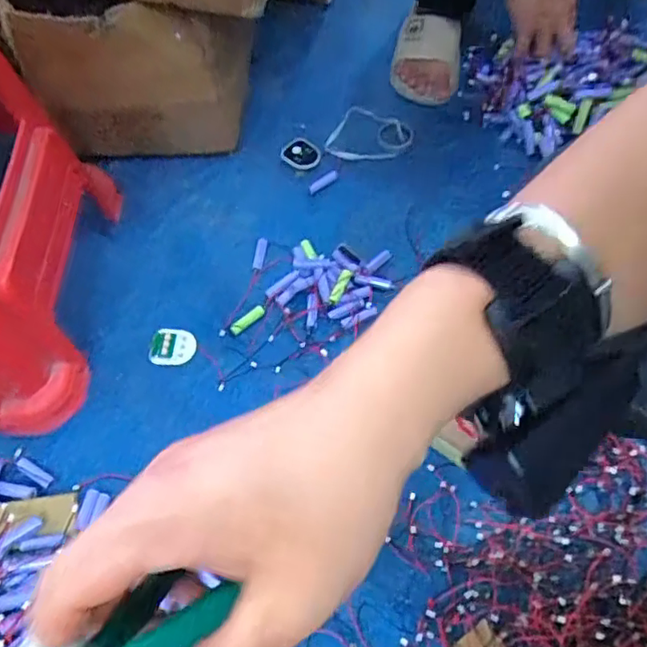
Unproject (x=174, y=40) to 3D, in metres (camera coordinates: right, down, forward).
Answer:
(-0.191, -0.361, 0.752)

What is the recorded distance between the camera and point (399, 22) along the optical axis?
3.064ft

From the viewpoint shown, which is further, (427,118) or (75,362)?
(427,118)

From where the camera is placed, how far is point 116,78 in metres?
0.779

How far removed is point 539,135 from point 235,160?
467mm

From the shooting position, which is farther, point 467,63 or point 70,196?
point 467,63

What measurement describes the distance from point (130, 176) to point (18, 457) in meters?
0.433

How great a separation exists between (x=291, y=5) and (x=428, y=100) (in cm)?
28.5

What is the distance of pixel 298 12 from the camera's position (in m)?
0.994

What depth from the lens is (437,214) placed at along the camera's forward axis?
2.915 feet

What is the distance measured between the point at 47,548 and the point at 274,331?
0.357 metres

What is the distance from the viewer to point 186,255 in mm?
870

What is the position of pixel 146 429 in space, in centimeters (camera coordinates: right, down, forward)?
(-21.6, 13.0, 72.2)

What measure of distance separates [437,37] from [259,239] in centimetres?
43.7

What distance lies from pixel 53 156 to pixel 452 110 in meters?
0.600

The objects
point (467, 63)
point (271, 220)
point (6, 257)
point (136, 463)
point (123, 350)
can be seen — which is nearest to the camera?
point (6, 257)

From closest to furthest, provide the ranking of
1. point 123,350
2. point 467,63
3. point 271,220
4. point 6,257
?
point 6,257 < point 123,350 < point 271,220 < point 467,63

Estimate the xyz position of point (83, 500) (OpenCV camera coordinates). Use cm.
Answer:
(-27.2, 20.0, 66.7)

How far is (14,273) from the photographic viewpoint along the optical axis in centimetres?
60.9

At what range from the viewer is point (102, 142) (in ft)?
2.885

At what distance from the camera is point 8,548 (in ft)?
2.089

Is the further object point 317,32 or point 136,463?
point 317,32

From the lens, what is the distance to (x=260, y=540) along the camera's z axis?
6.10 inches
